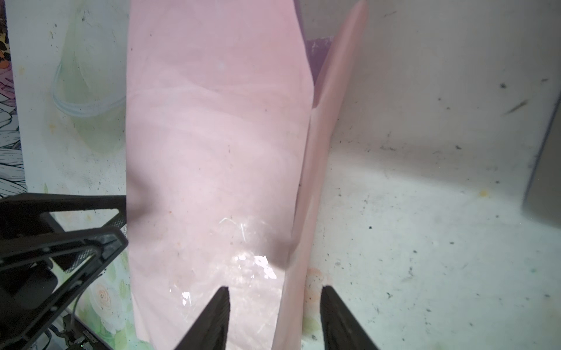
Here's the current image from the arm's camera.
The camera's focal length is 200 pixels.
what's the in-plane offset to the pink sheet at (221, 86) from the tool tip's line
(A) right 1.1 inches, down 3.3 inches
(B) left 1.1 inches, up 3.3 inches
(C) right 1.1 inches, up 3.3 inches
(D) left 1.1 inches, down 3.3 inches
B
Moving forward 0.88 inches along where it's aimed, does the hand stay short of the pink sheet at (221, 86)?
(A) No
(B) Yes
B
